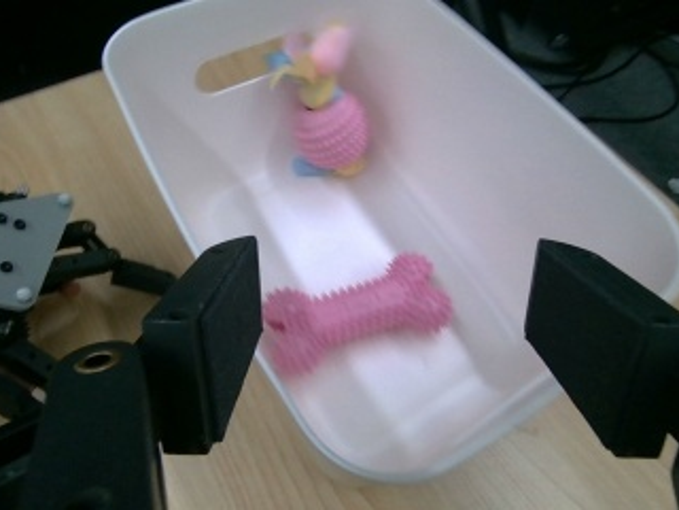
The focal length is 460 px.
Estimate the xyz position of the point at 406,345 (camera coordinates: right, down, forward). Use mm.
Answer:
(45, 60, 306)

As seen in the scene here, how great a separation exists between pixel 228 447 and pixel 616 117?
1.501 metres

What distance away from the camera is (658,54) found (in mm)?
1516

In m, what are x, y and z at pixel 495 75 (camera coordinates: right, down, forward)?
(0.085, -0.098, 0.247)

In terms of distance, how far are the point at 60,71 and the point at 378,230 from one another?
4.281 ft

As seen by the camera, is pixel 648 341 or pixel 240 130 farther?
pixel 240 130

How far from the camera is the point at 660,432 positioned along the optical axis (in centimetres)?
6.9

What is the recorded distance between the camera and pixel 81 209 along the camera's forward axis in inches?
14.25

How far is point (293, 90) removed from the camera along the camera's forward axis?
0.334m

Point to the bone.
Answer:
[361, 313]

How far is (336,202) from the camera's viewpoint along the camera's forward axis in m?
0.362

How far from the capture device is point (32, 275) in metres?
0.199

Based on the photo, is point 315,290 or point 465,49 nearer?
point 465,49

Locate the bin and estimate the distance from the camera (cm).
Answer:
[590, 179], 22.0 cm

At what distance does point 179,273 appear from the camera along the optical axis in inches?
13.21

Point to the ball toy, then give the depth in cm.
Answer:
(329, 128), 33.2 cm

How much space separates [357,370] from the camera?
0.298m

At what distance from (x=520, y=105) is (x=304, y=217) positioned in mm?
176

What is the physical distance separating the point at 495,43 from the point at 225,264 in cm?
152.8
